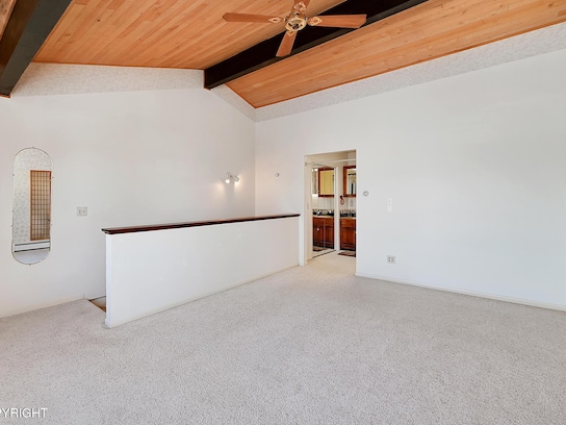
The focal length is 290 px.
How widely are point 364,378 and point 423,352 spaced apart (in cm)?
71

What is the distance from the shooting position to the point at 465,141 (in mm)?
3966

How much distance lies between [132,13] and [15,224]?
2.66m

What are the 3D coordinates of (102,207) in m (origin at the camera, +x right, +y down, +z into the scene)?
(-2.45, -0.06, 3.76)

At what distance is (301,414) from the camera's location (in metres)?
1.75

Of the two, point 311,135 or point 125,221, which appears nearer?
point 125,221

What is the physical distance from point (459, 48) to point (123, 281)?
4836 millimetres

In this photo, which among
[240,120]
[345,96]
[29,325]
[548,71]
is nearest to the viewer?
[29,325]

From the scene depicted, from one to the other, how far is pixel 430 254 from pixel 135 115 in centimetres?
469

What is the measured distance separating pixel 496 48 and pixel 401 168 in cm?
174

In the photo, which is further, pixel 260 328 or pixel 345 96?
pixel 345 96

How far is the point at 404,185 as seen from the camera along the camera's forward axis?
175 inches

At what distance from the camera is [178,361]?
2.25 metres

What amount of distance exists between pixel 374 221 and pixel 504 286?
1794mm

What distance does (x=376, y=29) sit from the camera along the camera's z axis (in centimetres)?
353

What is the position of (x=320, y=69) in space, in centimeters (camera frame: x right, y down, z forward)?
(57, -220, 447)

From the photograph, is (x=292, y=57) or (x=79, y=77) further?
(x=292, y=57)

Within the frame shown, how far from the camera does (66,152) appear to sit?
3.45 meters

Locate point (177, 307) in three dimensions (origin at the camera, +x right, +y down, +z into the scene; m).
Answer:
(-1.26, 1.13, 3.37)

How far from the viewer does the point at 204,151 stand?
5.06 meters

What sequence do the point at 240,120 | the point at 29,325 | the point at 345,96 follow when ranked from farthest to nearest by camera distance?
the point at 240,120
the point at 345,96
the point at 29,325

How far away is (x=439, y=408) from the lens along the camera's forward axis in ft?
6.00

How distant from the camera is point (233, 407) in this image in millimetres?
1778
